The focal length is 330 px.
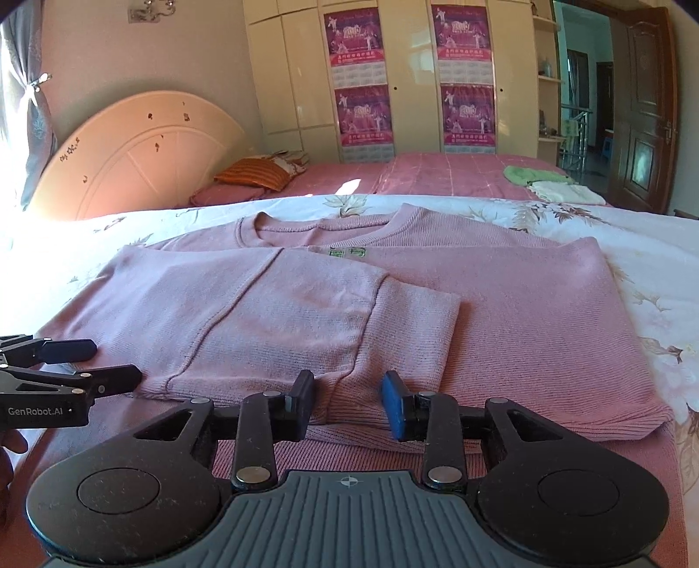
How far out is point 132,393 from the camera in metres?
0.169

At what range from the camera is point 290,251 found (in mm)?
260

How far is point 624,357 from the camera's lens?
13.5 centimetres

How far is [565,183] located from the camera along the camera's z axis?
1070mm

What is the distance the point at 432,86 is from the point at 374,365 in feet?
7.622

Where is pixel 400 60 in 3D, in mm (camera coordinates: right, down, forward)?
(344, -1649, 1765)

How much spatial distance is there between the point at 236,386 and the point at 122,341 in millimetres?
129

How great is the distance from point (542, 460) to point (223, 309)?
7.99 inches

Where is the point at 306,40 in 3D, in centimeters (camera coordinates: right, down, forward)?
(-31.2, -184.9, 174.9)

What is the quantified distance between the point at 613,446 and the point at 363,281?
18.1 cm

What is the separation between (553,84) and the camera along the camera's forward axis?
1.756 meters

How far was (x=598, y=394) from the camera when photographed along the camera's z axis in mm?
125

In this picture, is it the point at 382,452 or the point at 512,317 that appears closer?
the point at 382,452

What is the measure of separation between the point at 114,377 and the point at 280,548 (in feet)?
0.591

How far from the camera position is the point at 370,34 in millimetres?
1674

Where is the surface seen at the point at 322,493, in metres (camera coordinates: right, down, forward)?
(-0.005, 0.036, 0.054)

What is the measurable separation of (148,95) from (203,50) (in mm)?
653

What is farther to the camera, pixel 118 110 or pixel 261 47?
pixel 261 47

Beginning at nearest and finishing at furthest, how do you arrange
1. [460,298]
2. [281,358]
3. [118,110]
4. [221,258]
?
[281,358]
[460,298]
[221,258]
[118,110]

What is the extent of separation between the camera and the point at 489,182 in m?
1.165

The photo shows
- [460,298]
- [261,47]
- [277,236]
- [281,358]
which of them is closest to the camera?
[281,358]

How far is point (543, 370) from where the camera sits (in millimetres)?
146

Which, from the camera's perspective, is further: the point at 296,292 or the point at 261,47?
the point at 261,47
